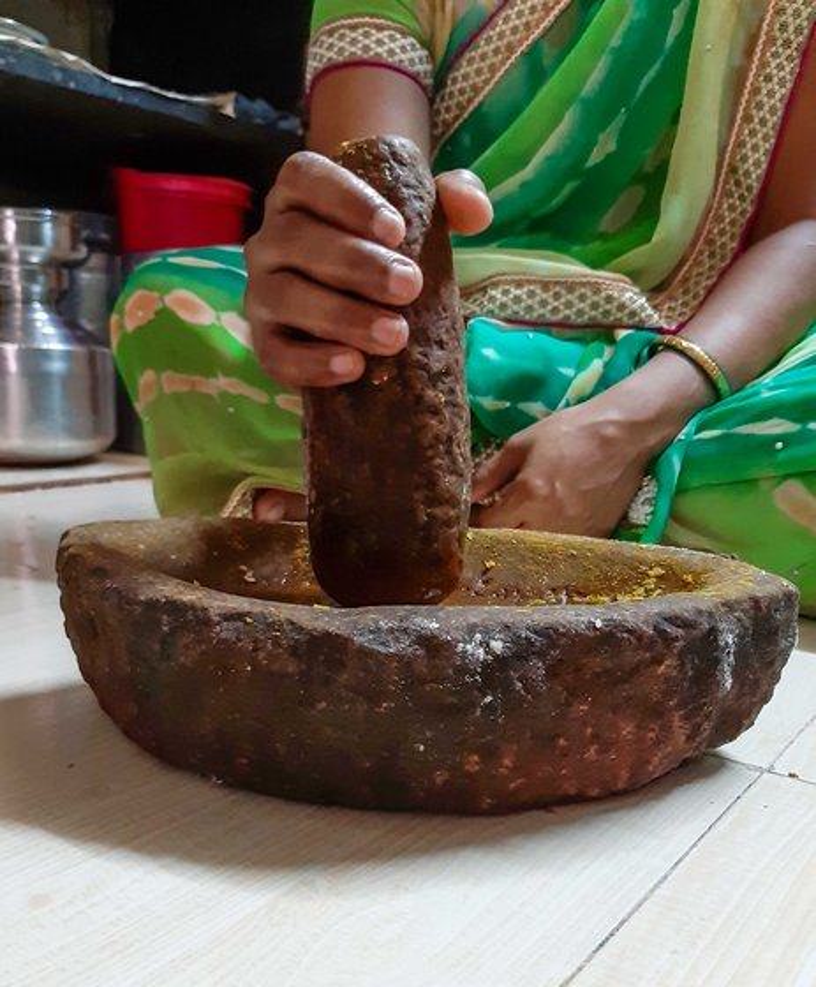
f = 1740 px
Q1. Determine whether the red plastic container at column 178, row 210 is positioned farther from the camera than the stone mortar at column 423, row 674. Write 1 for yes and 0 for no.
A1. 1

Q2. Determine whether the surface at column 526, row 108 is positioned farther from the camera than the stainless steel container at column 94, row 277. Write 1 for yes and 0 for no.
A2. 0

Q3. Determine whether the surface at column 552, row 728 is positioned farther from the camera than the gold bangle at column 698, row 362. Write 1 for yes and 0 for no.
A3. 0

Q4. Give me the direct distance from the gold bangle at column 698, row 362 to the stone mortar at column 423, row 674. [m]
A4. About 0.466 m

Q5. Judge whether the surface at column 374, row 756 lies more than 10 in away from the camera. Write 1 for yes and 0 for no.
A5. 1

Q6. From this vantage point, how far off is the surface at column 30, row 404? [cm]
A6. About 191.8 cm

